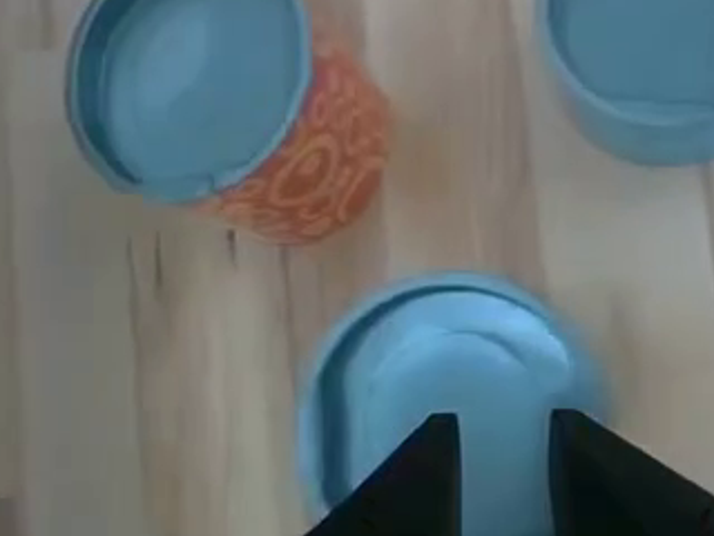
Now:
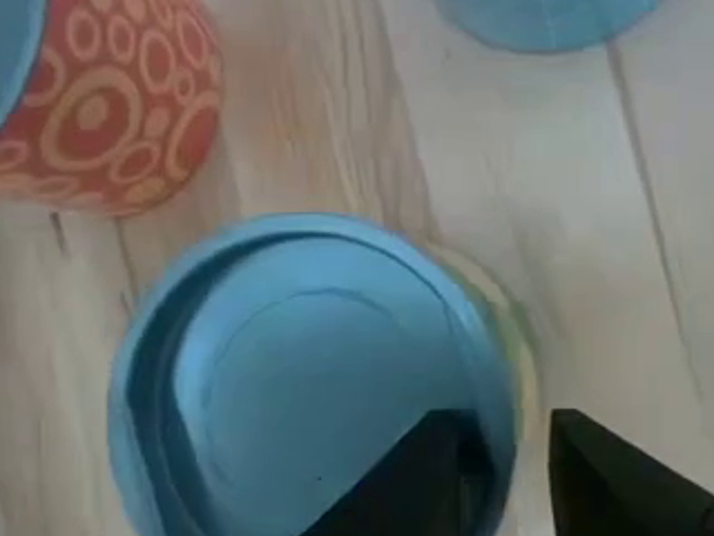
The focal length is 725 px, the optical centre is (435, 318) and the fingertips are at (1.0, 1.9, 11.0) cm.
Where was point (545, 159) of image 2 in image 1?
[642, 247]
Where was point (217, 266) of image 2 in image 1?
[393, 305]
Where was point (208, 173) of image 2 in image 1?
[366, 218]
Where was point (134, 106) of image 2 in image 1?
[334, 162]
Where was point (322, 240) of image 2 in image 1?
[476, 294]
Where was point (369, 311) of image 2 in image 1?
[499, 350]
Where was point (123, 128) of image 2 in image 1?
[322, 178]
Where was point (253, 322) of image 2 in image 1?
[413, 350]
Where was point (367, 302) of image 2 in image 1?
[499, 344]
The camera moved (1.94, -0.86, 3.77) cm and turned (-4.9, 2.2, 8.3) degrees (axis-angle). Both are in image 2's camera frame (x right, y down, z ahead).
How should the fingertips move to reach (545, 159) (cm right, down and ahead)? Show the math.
Match in image 1: (642, 247)
Lens distortion: small
Without the rotation = (642, 247) rotated by (4.9, -2.2, -8.3) degrees = (598, 158)
Shift in x = 598 - 545 = 53 px
Pixels from centre = 598 - 435 = 163 px
Depth = (focal length · move right - pixels from centre · move ahead) / shift = (725 · 1.94 - 163 · 3.77) / 53 = (1406.5 - 614.51) / 53 = 791.99 / 53 = 14.9 cm
Right of the camera = (x - centre x) · depth / focal length = (545 - 435) · 14.9 / 725 = 2.3 cm
Down from the camera = (y - centre y) · depth / focal length = (159 - 318) · 14.9 / 725 = -3.3 cm
From the fingertips = (right, down, depth) - fingertips = (2.3, -3.3, 14.9) - (1.0, 1.9, 11.0) = (1.3, -5.2, 3.9) cm
Between the fingers? no
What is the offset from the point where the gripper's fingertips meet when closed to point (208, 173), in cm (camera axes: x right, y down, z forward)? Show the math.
Match in image 1: (366, 218)
Lens distortion: small
Without the rotation = (366, 218) rotated by (4.9, -2.2, -8.3) degrees = (318, 167)
Shift in x = 318 - 208 = 110 px
Pixels from centre = 318 - 435 = -117 px
Depth = (focal length · move right - pixels from centre · move ahead) / shift = (725 · 1.94 - (-117) · 3.77) / 110 = (1406.5 - (-441.09)) / 110 = 1847.59 / 110 = 16.8 cm
Right of the camera = (x - centre x) · depth / focal length = (208 - 435) · 16.8 / 725 = -5.3 cm
Down from the camera = (y - centre y) · depth / focal length = (173 - 318) · 16.8 / 725 = -3.4 cm
From the fingertips = (right, down, depth) - fingertips = (-5.3, -3.4, 16.8) - (1.0, 1.9, 11.0) = (-6.3, -5.3, 5.8) cm
Between the fingers? no
